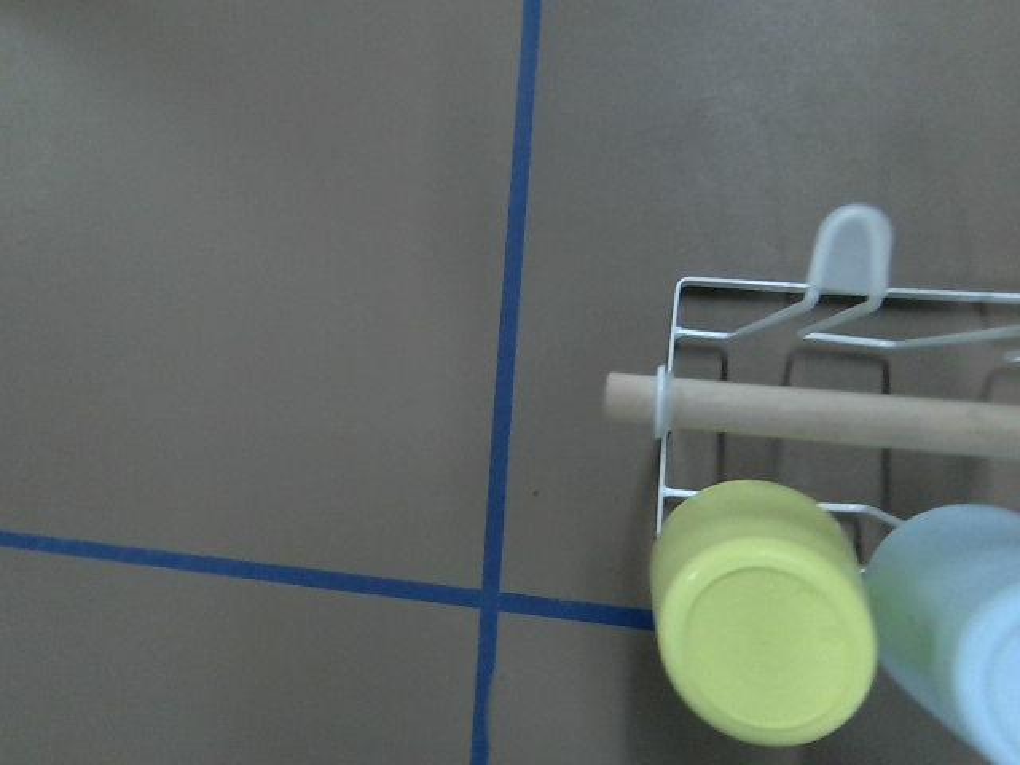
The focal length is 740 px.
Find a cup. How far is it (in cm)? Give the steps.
Location: (759, 601)
Edge pixels: (656, 638), (863, 589)
Size in pixels = sqrt((863 - 656)**2 + (638 - 589)**2) = 213 px
Physical size ~ 5.7 cm
Depth = focal length * physical size / size in pixels = 740 * 5.7 / 213 = 19.8 cm
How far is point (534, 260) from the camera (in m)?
0.388
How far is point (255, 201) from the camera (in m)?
0.430
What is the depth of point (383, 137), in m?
0.413
